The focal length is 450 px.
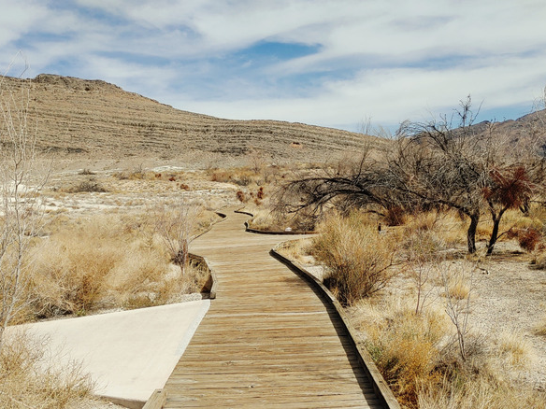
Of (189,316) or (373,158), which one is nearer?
(189,316)

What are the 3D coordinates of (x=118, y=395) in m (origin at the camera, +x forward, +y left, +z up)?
(4.43, 1.49, -1.85)

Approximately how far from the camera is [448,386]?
14.5 feet

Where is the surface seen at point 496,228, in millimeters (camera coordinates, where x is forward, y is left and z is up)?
(11070, -5671, -603)

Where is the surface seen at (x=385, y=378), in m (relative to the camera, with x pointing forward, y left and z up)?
(4.63, -1.18, -1.82)

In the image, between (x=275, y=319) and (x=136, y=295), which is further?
(x=136, y=295)

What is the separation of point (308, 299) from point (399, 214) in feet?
25.0

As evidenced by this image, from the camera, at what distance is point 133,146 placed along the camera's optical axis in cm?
5960

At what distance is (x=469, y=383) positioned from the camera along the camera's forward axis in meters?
4.37

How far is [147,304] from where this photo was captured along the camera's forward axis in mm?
7933

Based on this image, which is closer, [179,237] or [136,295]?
[136,295]

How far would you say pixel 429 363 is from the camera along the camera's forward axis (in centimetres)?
491

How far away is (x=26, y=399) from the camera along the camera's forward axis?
3895mm

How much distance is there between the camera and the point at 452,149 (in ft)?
37.9

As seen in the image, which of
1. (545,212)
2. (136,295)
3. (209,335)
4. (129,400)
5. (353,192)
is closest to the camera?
(129,400)

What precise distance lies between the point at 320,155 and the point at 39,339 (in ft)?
174

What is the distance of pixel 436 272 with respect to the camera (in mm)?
9319

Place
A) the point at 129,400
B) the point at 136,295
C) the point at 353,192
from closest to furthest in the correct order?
1. the point at 129,400
2. the point at 136,295
3. the point at 353,192

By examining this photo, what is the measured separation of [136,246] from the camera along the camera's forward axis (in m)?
12.1

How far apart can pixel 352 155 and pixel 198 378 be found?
55.3ft

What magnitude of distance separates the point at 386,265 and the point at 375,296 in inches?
26.1

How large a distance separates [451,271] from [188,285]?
5490 millimetres

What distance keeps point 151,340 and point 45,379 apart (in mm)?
1640
